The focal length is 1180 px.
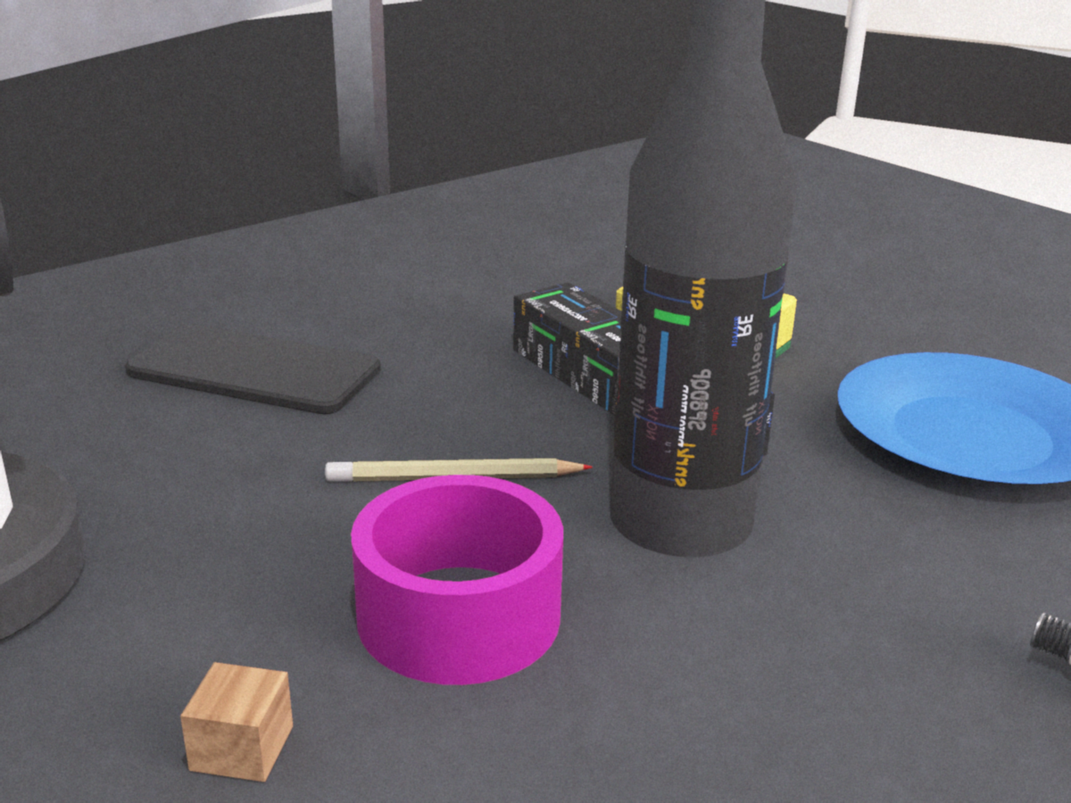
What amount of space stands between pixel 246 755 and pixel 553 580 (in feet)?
0.479

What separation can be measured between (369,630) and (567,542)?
0.416ft

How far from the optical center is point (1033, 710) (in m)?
0.499

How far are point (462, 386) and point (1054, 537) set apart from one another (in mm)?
355

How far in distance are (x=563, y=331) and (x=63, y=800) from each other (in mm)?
407

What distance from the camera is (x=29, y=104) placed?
3746mm

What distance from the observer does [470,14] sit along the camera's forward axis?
17.393 ft

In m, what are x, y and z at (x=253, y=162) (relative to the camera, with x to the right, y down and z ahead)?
(-0.775, -0.657, 3.244)

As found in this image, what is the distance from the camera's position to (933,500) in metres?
0.644

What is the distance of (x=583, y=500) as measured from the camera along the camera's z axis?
636mm

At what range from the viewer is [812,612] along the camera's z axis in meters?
0.555

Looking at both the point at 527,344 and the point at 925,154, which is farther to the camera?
the point at 925,154

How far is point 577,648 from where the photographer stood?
52.9cm

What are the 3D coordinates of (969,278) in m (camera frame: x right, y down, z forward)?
(0.344, -0.097, 0.933)

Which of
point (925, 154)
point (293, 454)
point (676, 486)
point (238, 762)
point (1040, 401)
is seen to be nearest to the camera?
point (238, 762)

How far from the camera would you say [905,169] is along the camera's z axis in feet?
3.913

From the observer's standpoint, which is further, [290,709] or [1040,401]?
[1040,401]

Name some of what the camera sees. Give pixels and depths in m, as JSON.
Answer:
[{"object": "plate", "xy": [964, 415], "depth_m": 0.723}, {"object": "phone", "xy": [255, 368], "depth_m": 0.751}]
